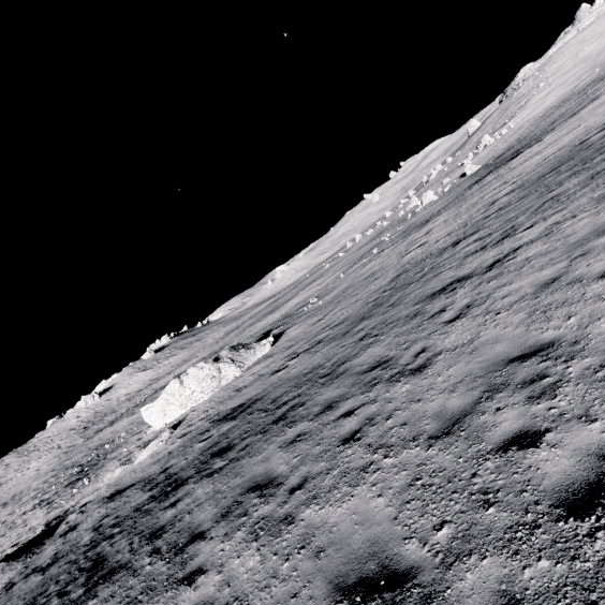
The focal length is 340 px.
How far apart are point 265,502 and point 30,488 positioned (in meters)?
45.4

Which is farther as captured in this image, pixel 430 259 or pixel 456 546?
pixel 430 259

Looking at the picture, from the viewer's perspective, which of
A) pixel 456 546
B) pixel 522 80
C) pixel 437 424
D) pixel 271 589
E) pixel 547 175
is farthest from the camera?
pixel 522 80

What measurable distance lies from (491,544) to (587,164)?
14563mm

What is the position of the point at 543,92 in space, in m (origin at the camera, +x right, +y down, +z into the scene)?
(38.34, -33.24, 54.28)

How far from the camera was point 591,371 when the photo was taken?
439cm

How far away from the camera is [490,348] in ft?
21.0

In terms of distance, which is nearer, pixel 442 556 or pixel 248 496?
pixel 442 556

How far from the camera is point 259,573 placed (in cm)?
497

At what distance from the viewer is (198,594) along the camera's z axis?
213 inches

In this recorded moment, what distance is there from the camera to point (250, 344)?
26072 mm

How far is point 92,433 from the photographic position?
5163 centimetres

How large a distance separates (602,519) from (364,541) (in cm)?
257

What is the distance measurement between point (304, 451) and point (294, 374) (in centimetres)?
658

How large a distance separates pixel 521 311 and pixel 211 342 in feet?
219

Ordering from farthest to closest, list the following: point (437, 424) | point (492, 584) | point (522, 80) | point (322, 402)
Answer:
point (522, 80)
point (322, 402)
point (437, 424)
point (492, 584)

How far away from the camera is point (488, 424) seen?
4.72 meters

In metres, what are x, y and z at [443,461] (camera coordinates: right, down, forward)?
(1.95, 2.20, 4.63)

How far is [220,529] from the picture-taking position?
22.2 ft

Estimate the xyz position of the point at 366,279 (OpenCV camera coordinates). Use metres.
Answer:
(4.42, -1.56, 23.47)

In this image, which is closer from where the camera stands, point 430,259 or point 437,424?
point 437,424

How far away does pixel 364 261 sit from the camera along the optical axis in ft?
108

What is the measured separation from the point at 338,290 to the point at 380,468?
23726mm
